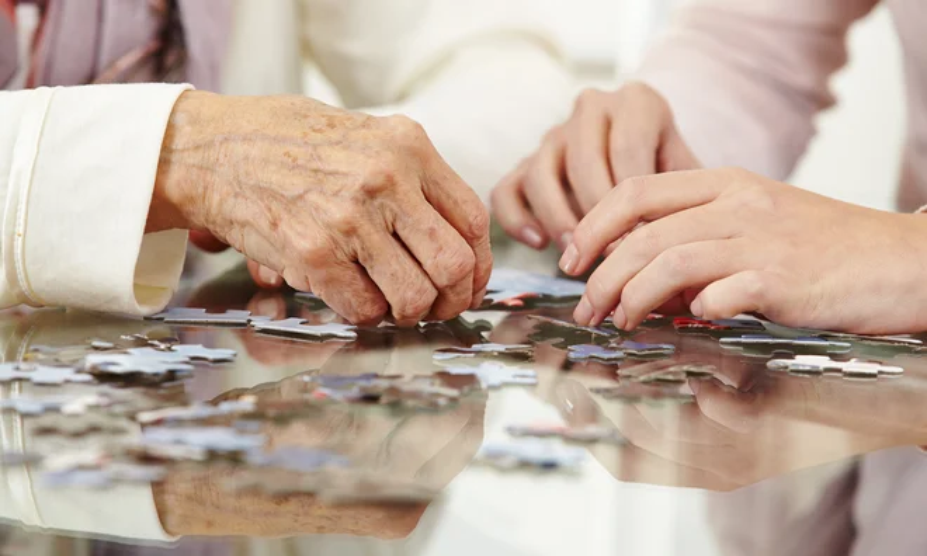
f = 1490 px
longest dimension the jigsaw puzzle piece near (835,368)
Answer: ~44 millimeters
